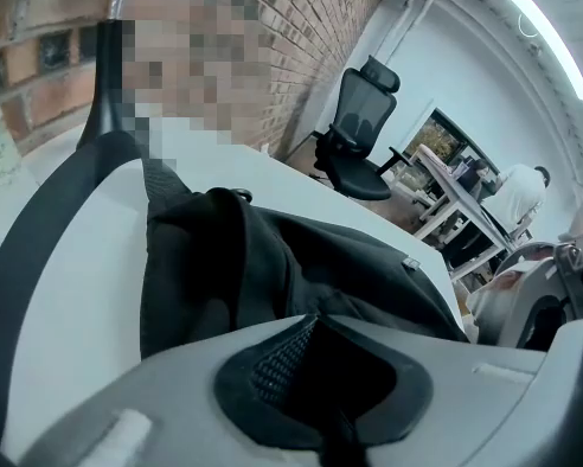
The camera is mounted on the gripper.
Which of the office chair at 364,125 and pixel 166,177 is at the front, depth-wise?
pixel 166,177

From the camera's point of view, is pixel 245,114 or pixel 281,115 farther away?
pixel 281,115

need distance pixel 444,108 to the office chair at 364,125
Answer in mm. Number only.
1876

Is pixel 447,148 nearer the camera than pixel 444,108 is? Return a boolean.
False

